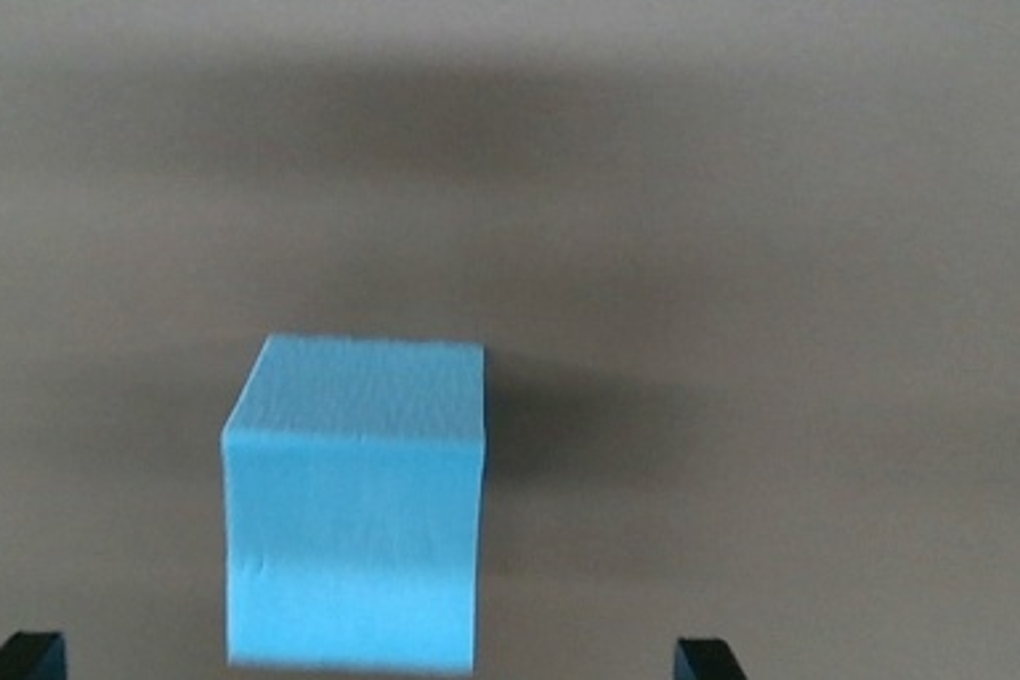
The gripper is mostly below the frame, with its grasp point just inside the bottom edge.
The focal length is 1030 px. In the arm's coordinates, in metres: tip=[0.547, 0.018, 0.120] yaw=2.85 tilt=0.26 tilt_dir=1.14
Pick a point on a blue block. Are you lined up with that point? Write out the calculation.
Blue block: at (357, 506)
Where the gripper would land: (407, 413)
Gap right in the image ≈ -0.011 m
Gap up in the image ≈ -0.018 m
Image right, in the arm's axes = (cos(yaw), sin(yaw)) = (cos(2.85), sin(2.85)) = (-0.958, 0.287)
Image up, in the arm's axes = (-sin(yaw), cos(yaw)) = (-0.287, -0.958)
Move = gap right · image right + gap up · image up = -0.011 · (-0.958, 0.287) + (-0.018) · (-0.287, -0.958) = (0.016, 0.014) m
New position = tip + move = (0.547, 0.018) + (0.016, 0.014) = (0.563, 0.032) m
Distance to move = √(0.016² + 0.014²) = 0.021 m
Lined up (within 0.02 m)? 0.021 ≥ 0.02, so no
